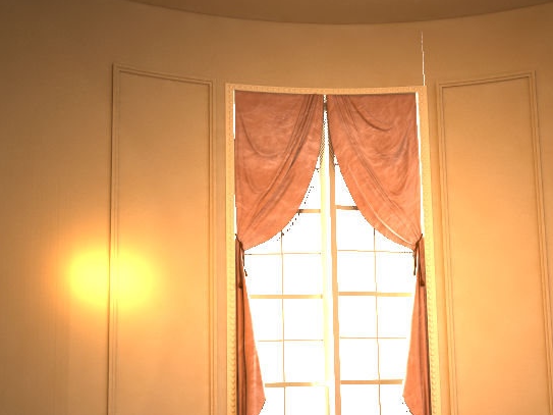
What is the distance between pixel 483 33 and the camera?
6513 mm

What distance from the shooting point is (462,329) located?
19.7 ft

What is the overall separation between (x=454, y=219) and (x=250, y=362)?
172 centimetres

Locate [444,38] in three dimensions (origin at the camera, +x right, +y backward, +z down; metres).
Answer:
(1.21, -6.59, -1.21)

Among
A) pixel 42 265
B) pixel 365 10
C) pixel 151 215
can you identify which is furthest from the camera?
pixel 365 10

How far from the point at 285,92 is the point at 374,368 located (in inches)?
80.8

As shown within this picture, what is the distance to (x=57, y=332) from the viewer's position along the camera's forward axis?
5.63 m

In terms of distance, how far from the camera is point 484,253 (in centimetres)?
610

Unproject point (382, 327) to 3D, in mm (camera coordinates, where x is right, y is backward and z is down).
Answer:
(742, -6275, 842)

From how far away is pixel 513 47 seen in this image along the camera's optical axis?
21.0ft

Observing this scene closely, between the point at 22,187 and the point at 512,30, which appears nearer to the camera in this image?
the point at 22,187

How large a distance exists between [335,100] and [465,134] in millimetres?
965

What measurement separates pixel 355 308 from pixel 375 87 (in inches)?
62.9

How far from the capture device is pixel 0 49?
5880 mm

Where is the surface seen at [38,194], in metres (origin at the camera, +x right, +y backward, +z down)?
(-1.46, -5.79, -0.07)

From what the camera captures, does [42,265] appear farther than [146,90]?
No

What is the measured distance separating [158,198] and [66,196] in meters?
0.60

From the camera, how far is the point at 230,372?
596 centimetres

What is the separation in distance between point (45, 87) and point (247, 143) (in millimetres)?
1359

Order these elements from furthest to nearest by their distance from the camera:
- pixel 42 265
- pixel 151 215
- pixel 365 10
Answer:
pixel 365 10 > pixel 151 215 > pixel 42 265

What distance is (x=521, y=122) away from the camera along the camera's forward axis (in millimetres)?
6241

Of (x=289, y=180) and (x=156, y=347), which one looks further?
(x=289, y=180)

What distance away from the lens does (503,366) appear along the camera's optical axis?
19.2ft
